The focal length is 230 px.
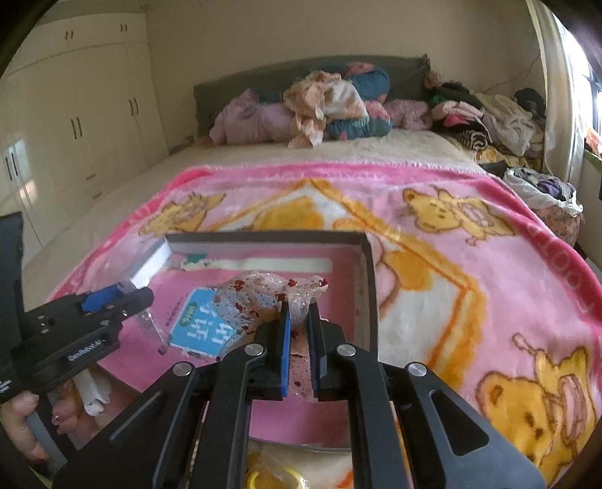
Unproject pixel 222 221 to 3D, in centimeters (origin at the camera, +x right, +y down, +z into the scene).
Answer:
(-14.1, -4.7, 40.7)

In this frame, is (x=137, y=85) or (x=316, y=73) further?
(x=137, y=85)

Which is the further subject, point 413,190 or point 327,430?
point 413,190

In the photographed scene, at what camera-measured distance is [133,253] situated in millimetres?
360

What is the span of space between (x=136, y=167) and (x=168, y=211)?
7.406ft

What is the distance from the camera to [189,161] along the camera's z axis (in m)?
1.132

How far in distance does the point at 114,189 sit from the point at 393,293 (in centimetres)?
260.8

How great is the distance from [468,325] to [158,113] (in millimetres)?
3223

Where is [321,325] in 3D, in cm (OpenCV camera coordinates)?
(0.9, 3.2, 9.2)

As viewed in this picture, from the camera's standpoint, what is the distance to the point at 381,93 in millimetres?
989

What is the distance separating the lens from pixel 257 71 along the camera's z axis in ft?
5.220

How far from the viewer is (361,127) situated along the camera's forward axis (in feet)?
3.081

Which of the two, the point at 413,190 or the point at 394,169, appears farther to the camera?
the point at 394,169

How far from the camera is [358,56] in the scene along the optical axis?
54.36 inches

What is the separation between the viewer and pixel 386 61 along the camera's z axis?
4.309 ft

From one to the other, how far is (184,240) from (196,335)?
0.548 feet

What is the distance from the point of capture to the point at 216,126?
1428 millimetres

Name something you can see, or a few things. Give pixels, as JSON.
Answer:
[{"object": "clear red-spotted bag", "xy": [263, 296]}]
